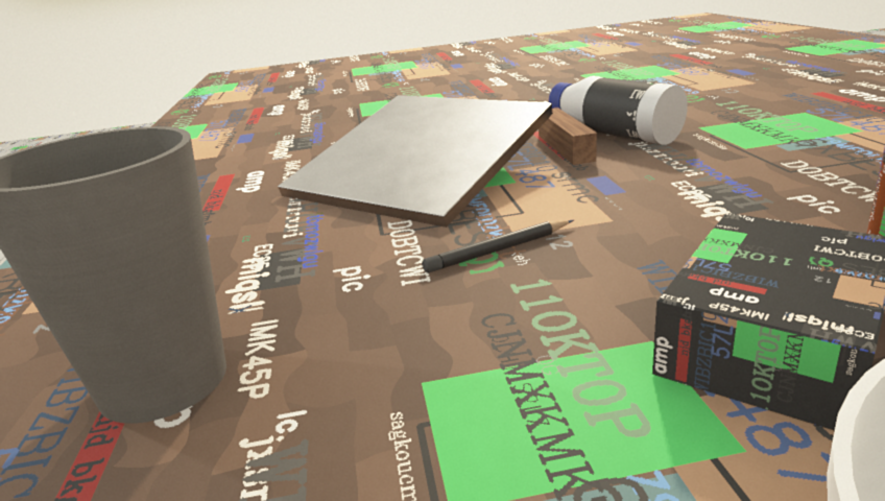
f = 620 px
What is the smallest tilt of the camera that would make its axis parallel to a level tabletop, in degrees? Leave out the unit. 26
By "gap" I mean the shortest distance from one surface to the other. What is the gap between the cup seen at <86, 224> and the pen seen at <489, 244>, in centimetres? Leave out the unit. 11.2
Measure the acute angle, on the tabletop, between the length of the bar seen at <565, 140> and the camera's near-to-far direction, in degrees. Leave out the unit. 6
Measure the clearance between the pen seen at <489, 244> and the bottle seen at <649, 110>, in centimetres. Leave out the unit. 15.8
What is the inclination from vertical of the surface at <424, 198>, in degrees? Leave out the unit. 78
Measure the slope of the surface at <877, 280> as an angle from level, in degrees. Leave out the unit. 0
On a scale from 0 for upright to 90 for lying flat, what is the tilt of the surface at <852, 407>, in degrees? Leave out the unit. 89
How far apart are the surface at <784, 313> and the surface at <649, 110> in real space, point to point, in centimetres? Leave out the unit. 30.4
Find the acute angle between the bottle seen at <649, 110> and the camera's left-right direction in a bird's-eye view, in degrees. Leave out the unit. 52
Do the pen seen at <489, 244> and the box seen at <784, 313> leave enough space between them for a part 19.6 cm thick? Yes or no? no
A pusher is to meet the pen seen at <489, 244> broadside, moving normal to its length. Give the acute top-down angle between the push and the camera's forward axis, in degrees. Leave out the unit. 26
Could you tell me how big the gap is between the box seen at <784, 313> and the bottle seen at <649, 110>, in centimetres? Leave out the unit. 20.9
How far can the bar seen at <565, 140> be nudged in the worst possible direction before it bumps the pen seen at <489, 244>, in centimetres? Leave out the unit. 11.7
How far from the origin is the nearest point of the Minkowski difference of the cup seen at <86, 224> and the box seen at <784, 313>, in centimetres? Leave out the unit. 17.7
